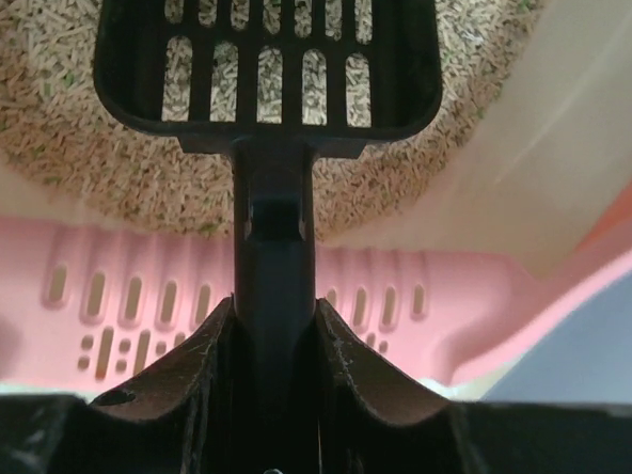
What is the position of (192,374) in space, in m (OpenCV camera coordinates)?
(-0.023, 0.026, 0.085)

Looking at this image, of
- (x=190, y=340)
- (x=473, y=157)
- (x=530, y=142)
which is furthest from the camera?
(x=473, y=157)

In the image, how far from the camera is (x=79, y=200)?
21.7 centimetres

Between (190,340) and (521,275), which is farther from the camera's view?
(521,275)

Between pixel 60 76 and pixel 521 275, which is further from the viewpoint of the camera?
pixel 521 275

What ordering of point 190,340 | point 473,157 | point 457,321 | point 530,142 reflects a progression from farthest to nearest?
point 473,157 → point 530,142 → point 457,321 → point 190,340

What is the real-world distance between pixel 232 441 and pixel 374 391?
0.05m

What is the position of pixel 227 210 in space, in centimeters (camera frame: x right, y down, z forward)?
(-4.4, -1.3, 23.0)

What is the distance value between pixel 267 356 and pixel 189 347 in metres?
0.02

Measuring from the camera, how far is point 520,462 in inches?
1.27

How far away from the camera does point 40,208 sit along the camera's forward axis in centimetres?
21.1

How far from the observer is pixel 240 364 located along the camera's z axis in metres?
0.12

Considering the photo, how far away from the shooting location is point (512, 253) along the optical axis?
0.21m

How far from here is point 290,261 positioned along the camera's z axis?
0.12 meters

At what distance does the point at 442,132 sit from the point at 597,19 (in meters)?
0.07

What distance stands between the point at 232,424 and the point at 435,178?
180 mm

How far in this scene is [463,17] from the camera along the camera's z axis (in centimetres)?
19.1

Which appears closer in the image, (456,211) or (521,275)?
(521,275)

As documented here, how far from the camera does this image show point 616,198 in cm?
17.9

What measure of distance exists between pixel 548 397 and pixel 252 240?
0.38 meters

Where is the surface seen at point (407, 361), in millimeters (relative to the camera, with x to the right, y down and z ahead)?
(40, 55, 205)

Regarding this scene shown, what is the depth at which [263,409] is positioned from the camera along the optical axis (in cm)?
11.5

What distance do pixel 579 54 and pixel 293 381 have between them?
18.1 centimetres
